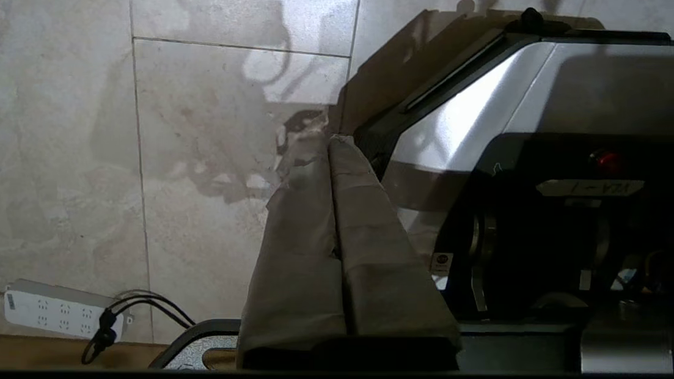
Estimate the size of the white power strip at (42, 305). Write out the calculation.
True span ≈ 19.0 cm
Edges: (4, 298), (98, 317)
Apparent span = sqrt((98 - 4)^2 + (317 - 298)^2) = 96 px
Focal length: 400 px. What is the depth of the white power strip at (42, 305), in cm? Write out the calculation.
Depth = focal length * true span / apparent span = 400 * 19.0 / 96 = 79.2 cm
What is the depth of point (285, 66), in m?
0.617
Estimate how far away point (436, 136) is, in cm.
39.8
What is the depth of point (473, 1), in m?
0.581
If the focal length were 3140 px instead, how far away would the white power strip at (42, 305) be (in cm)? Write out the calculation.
Depth = focal length * true span / apparent span = 3140 * 19.0 / 96 = 621.5 cm
